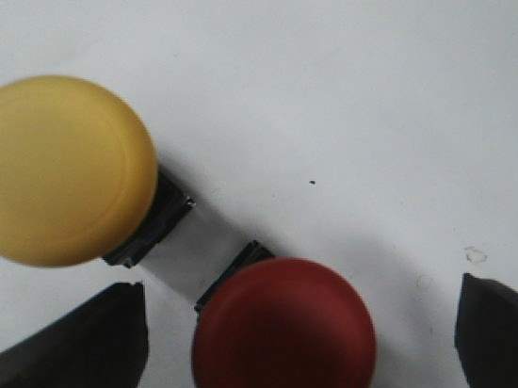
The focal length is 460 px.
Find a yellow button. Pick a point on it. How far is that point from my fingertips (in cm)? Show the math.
Where the fingertips would meet: at (300, 338), depth ≈ 11.6 cm
Yellow button: at (78, 159), depth ≈ 9.2 cm
Ahead = object depth - fingertip depth = 9.2 - 11.6 = -2.4 cm
Right of the fingertips ≈ -4.3 cm
Down from the fingertips ≈ -4.2 cm
Distance = √(ahead² + right² + down²) = √((-2.4)² + (-4.3)² + (-4.2)²) = 6.5 cm
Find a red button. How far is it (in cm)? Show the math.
Location: (285, 344)
Opposite edges: (192, 353), (375, 353)
Size in pixels = 375 - 192 = 183 px
Actual size ≈ 3.8 cm
Depth = focal length · actual size / size in pixels = 460 · 3.8 / 183 = 9.6 cm
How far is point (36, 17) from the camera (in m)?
0.17
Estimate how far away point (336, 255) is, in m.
0.17
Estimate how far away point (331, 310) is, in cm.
9.7
